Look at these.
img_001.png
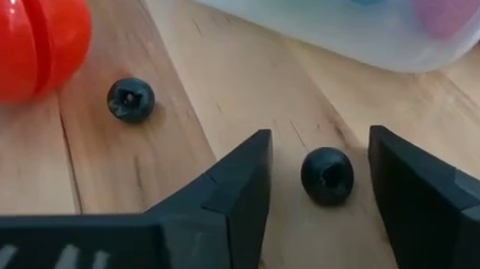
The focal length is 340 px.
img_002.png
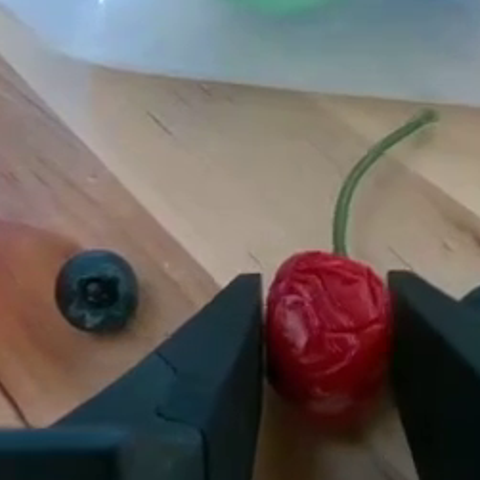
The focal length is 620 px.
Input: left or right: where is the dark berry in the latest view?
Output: Left
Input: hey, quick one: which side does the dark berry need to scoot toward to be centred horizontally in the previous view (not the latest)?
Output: Left
